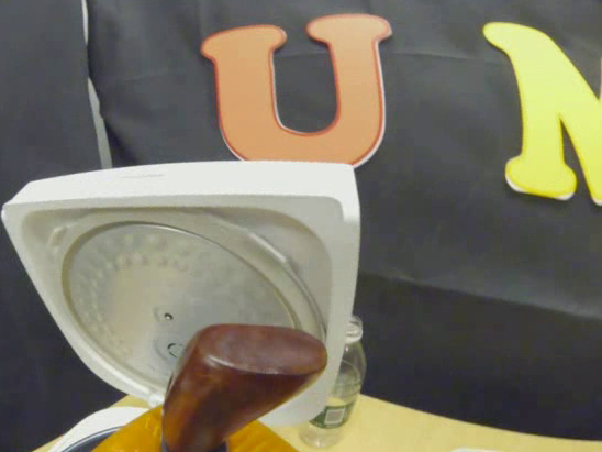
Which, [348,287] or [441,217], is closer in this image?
[348,287]

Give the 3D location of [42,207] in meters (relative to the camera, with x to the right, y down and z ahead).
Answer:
(-0.148, -0.017, 0.167)

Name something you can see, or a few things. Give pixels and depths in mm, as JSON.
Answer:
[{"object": "brown wooden spoon", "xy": [230, 382], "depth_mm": 66}]

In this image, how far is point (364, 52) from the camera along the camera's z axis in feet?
1.500

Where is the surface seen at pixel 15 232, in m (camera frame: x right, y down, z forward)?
(-0.178, -0.001, 0.172)

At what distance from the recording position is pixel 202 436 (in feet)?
0.253

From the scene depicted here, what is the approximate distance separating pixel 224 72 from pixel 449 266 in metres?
0.471

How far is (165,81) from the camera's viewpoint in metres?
0.525

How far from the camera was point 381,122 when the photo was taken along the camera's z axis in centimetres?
47.9

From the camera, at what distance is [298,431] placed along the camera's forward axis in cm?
41.3

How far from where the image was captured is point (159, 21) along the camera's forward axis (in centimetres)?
48.0

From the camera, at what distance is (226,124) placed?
540mm

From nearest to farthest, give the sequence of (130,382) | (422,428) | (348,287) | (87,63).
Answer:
(348,287) < (130,382) < (422,428) < (87,63)

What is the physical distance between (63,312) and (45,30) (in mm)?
625

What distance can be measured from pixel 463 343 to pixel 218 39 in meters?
0.652

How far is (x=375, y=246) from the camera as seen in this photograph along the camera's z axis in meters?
0.523

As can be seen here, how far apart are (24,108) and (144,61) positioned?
25.0cm

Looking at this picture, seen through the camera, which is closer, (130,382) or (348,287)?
(348,287)
